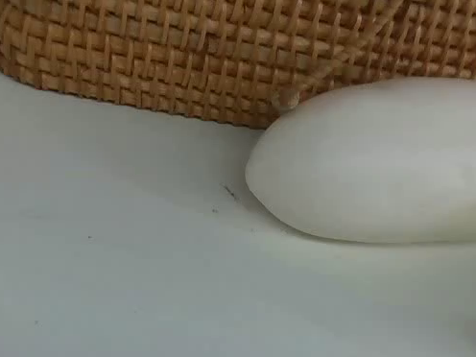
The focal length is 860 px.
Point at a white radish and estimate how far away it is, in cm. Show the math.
Pixel: (412, 159)
Edge pixels: (407, 78), (407, 242)
Size in the image = 242 - 78 = 164 px
Actual size ≈ 5.7 cm
Distance = focal length × actual size / size in the image = 860 × 5.7 / 164 = 29.9 cm
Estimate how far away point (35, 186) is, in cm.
28.5
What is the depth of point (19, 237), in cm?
26.8
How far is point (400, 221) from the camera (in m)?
0.30
